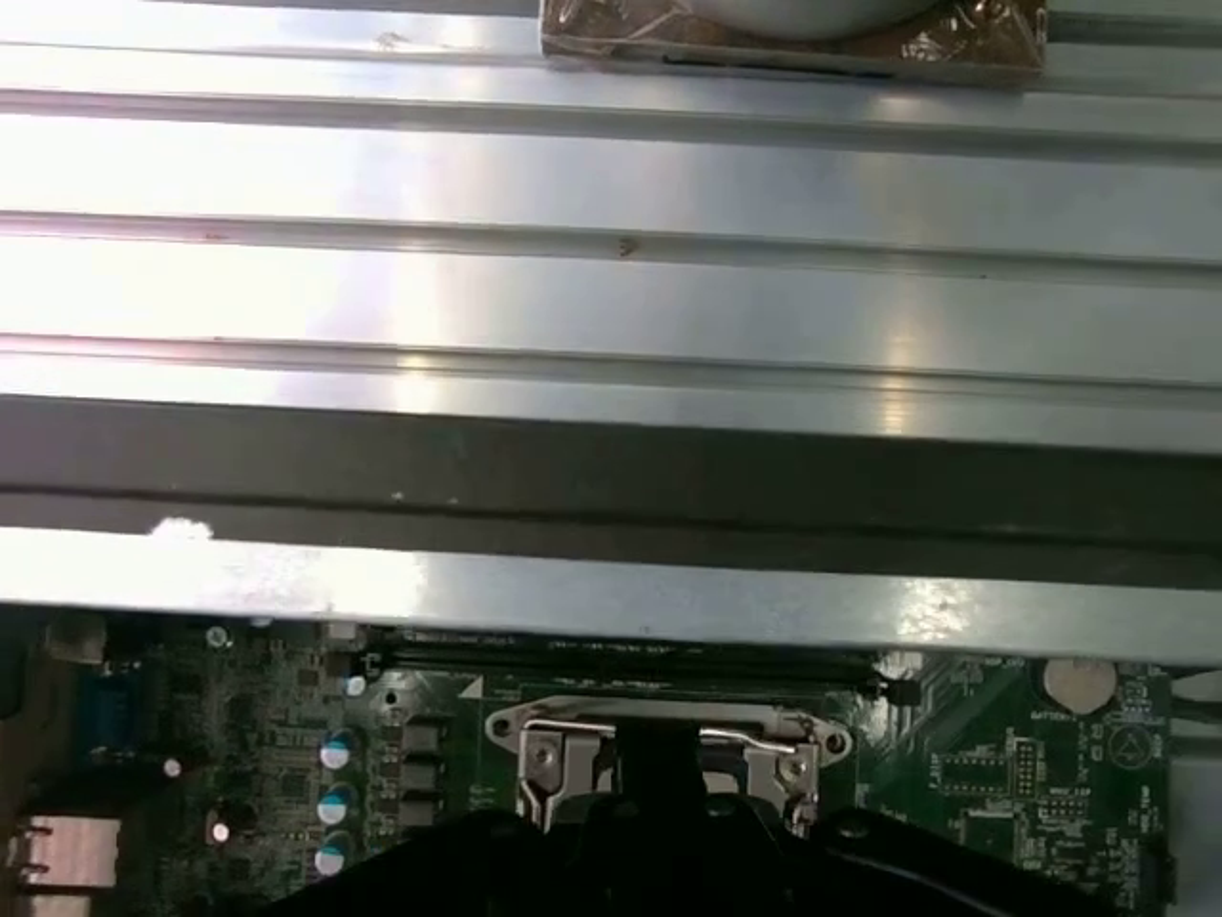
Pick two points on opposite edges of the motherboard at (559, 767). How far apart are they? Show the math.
True size ~ 30.3 cm
Endpoints: (81, 767), (1167, 767)
Size in the image = 1167 - 81 = 1086 px
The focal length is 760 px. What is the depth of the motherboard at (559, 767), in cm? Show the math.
Depth = focal length * true size / size in the image = 760 * 30.3 / 1086 = 21.2 cm
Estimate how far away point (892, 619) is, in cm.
6.7
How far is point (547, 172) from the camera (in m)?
0.244
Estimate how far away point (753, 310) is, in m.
0.243
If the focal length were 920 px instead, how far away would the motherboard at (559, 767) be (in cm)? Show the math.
Depth = focal length * true size / size in the image = 920 * 30.3 / 1086 = 25.7 cm
